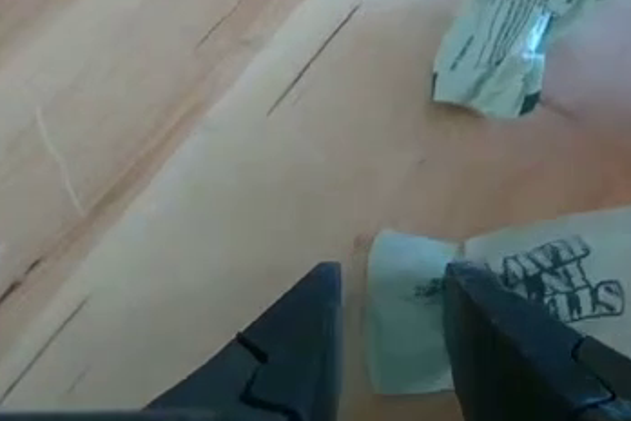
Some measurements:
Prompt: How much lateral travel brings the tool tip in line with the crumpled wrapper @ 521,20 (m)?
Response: 0.027 meters right

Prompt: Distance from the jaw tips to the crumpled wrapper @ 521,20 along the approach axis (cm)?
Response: approx. 3.9 centimeters

